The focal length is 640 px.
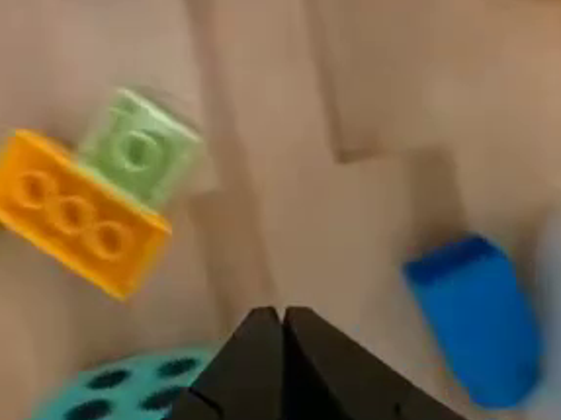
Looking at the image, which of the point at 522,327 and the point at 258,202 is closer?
the point at 522,327

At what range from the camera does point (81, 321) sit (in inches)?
9.81

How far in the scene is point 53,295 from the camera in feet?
0.811

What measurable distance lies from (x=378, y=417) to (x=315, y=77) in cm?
18.3

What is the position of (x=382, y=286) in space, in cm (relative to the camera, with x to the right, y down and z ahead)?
(3.9, 3.0, 24.9)

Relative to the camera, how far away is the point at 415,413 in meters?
0.069

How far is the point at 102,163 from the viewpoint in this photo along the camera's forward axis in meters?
0.220

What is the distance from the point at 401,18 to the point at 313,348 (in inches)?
6.92

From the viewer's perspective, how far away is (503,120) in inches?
9.46

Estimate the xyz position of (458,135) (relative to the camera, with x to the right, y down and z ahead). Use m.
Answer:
(0.065, -0.027, 0.241)

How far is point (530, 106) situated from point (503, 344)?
0.087 metres

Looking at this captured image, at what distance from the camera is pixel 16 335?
0.250 metres

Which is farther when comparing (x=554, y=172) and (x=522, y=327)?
(x=554, y=172)

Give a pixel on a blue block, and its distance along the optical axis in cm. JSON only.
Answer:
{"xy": [475, 317], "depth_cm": 21.7}

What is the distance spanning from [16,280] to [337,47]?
0.502 ft

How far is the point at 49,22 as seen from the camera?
0.232 metres

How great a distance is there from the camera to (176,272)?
0.810 ft
